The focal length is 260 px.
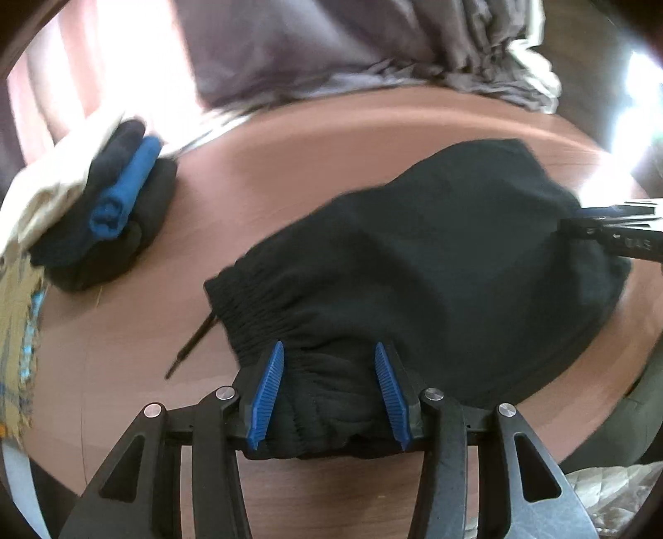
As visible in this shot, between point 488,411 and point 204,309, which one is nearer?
point 488,411

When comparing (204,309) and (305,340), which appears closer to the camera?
(305,340)

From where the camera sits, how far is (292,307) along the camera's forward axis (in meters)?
0.136

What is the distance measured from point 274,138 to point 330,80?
22.5cm

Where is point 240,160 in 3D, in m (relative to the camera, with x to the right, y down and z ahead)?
(-0.113, -0.157, 0.293)

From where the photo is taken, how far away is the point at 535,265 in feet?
0.433

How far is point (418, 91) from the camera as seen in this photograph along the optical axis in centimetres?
37.1

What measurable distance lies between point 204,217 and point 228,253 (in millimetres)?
76

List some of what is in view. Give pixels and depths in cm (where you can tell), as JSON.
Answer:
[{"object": "thin black drawstring", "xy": [189, 347], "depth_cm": 15.0}, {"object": "yellow patterned cloth", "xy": [21, 324]}, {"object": "gathered elastic waistband", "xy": [265, 299], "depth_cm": 13.8}]

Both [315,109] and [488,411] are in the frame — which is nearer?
[488,411]

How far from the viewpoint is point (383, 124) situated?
286 mm

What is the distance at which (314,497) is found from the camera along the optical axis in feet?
0.304

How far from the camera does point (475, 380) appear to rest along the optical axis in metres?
0.107

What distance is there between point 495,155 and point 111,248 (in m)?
0.409

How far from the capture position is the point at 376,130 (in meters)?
0.277

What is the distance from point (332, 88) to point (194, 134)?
28.5 centimetres

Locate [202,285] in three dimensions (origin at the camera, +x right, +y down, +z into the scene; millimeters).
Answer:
(-97, 4, 180)

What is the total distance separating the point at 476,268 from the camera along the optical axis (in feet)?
0.450
